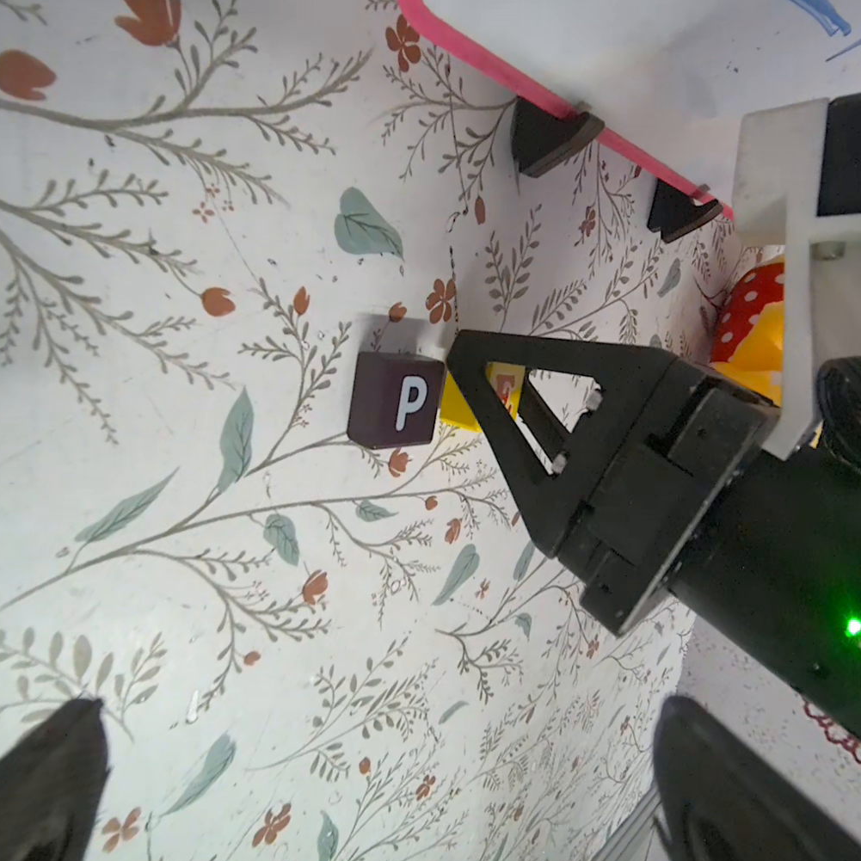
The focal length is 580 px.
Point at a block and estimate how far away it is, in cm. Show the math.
Pixel: (396, 385)
Edge pixels: (389, 447), (403, 355)
Size in the image = sqrt((403 - 389)^2 + (447 - 355)^2) = 93 px
Physical size: about 3.0 cm
Distance = focal length * physical size / size in the image = 580 * 3.0 / 93 = 18.7 cm
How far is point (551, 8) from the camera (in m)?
0.156
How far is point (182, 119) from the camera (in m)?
0.140
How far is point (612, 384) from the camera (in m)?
0.171
